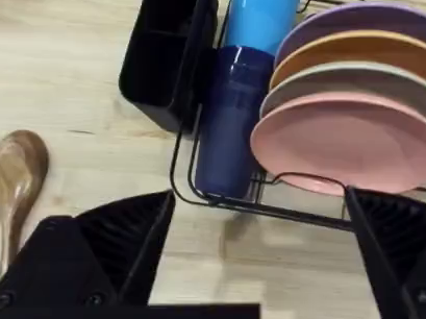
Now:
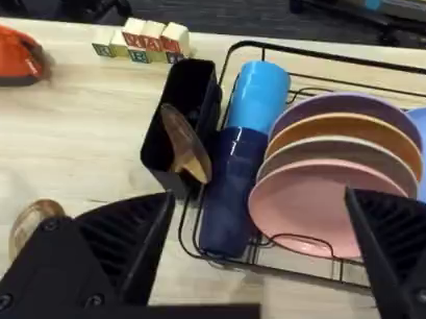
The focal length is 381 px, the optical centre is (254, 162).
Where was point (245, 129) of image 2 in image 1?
[246, 49]
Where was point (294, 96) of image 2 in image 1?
[306, 3]
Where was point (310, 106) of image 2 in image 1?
[328, 22]
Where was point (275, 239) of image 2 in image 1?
[281, 177]
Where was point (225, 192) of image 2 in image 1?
[224, 125]
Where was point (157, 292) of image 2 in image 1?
hidden
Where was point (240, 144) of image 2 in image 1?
[240, 68]
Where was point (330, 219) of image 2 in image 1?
[347, 156]
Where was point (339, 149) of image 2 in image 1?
[360, 78]
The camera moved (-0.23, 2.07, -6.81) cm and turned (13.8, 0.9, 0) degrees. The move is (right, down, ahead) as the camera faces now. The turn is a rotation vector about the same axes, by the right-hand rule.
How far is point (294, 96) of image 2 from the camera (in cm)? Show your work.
Same point in image 1: (306, 3)
Lens distortion: small
With the camera's turn undone = (306, 3) rotated by (-13.8, -0.9, 0) degrees = (297, 103)
Shift in y = 103 - 96 = 7 px, too small to triangulate
Estimated depth: about 58.8 cm
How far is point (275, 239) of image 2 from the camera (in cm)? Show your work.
Same point in image 1: (281, 177)
Lens distortion: small
With the camera's turn undone = (281, 177) rotated by (-13.8, -0.9, 0) degrees = (276, 272)
Shift in y = 272 - 239 = 33 px
Pixels from centre = 272 - 162 = 110 px
Depth = (focal length * move down - pixels from centre * move ahead) / shift = (381 * 2.07 - 110 * (-6.81)) / 33 = (788.67 - (-749.1)) / 33 = 1537.77 / 33 = 46.6 cm
